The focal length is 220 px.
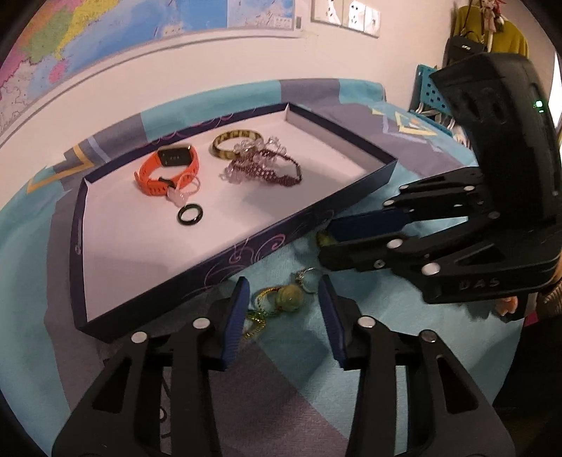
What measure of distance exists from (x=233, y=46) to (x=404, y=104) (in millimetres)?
725

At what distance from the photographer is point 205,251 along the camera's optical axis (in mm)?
148

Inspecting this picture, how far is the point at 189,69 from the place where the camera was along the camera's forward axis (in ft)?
0.810

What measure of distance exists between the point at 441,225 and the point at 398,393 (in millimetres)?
164

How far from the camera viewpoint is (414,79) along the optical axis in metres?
0.591

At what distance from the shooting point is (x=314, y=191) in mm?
195

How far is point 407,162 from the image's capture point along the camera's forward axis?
249mm

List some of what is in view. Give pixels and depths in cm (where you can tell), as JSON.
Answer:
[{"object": "silver ring", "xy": [305, 276]}, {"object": "orange watch", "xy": [168, 172], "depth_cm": 20.6}, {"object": "blue perforated crate", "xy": [430, 91], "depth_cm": 57.7}, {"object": "black ring", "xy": [190, 213]}, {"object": "purple beaded bracelet", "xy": [270, 168]}, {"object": "amber bangle", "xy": [237, 142]}]

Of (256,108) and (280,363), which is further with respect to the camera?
(256,108)

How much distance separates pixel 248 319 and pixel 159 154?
0.194m

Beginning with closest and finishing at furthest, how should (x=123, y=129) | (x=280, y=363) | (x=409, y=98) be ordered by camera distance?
(x=280, y=363) → (x=123, y=129) → (x=409, y=98)

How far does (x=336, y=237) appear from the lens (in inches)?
5.97

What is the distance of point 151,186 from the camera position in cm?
17.2

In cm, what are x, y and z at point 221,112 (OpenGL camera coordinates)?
(-10.3, 19.0, -31.3)

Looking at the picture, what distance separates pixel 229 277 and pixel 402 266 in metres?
0.105

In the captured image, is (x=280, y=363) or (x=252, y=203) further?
(x=252, y=203)

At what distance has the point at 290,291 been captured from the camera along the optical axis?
0.125 m

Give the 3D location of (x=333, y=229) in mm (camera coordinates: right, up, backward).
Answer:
(35, -1, -150)
